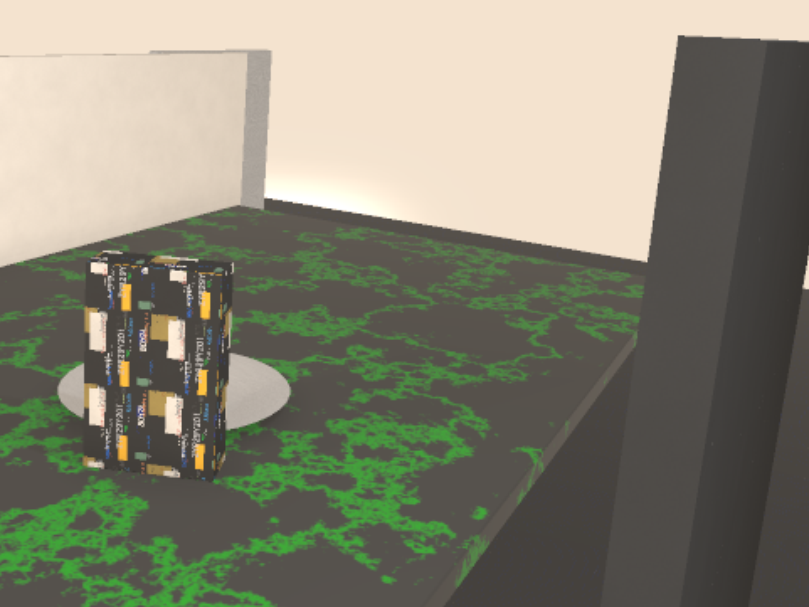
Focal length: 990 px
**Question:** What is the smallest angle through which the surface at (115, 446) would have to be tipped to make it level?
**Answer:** approx. 90°

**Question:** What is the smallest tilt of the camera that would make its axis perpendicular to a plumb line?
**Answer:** approx. 17°

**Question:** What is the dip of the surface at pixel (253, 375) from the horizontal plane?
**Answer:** approx. 12°

